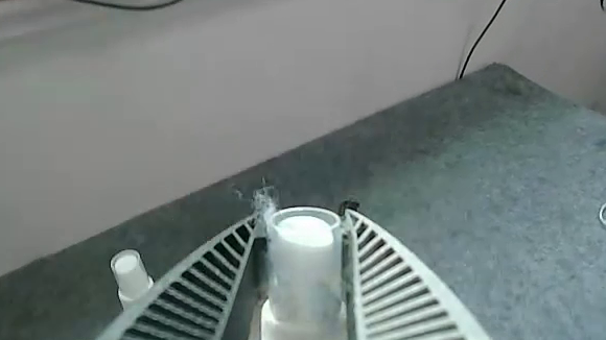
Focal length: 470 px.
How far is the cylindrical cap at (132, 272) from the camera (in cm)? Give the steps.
Physical span ≈ 1.8 cm
Edges: (116, 280), (144, 268)
Span in pixels = √((144 - 116)² + (280 - 268)²) = 30 px
Distance = focal length × physical span / span in pixels = 470 × 1.8 / 30 = 28.2 cm
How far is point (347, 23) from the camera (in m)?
0.537
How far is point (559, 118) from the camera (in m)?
0.621
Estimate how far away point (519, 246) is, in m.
0.462
